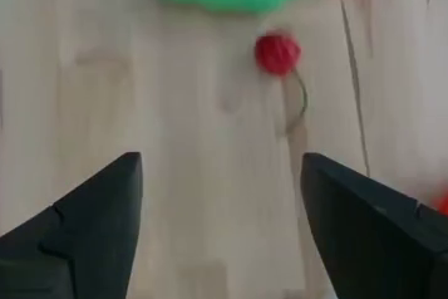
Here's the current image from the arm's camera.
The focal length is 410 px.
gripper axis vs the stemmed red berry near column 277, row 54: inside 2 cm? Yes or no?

no

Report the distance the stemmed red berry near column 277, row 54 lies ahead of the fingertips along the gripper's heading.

130 mm

